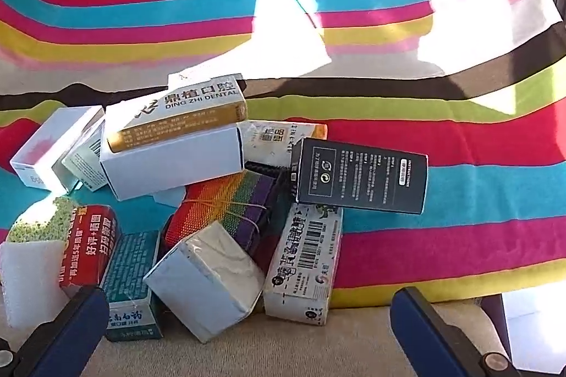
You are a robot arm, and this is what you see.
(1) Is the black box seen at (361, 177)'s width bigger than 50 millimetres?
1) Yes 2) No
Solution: 2) No
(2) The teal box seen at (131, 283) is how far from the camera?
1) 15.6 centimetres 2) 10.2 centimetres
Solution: 1) 15.6 centimetres
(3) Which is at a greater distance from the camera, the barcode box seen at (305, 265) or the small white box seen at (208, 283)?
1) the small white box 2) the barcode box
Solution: 2) the barcode box
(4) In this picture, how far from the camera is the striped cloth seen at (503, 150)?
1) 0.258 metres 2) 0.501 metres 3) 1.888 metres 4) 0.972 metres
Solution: 1) 0.258 metres
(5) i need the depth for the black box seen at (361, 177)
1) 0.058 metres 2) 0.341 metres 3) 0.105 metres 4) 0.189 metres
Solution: 4) 0.189 metres
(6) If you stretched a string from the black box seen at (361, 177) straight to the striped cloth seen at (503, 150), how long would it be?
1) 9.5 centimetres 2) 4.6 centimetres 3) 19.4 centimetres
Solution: 3) 19.4 centimetres
